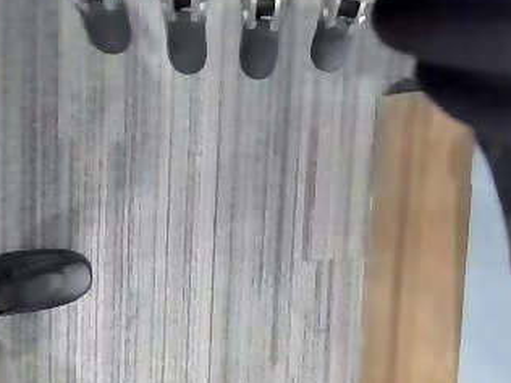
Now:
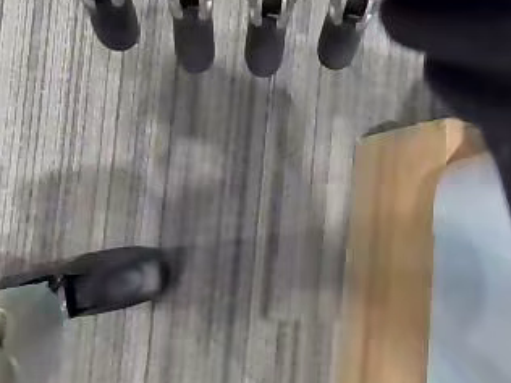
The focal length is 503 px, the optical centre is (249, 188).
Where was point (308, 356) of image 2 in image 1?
[341, 287]
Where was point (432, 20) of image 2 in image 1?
on the gripper
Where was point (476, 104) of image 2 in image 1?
on the gripper
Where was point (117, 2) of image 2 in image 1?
on the gripper
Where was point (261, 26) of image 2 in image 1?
on the gripper
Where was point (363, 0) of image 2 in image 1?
on the gripper
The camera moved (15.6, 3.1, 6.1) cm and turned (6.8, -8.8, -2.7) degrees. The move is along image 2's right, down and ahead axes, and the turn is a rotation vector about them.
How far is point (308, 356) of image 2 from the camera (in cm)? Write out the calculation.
Match in image 1: (341, 287)
Lens distortion: small
With the camera's turn undone = (341, 287) rotated by (-6.8, 8.8, 2.7) degrees = (422, 363)
Parallax in x = 422 - 308 = 114 px
Pixels from centre = 422 - 249 = 173 px
Depth = (focal length · move right - pixels from centre · move ahead) / parallax = (503 · 15.6 - 173 · 6.1) / 114 = (7846.8 - 1055.3) / 114 = 6791.5 / 114 = 59.6 cm
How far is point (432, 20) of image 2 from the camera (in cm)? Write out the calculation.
Match in image 1: it moves with the camera, so can't triangulate
Depth ≈ 6.4 cm
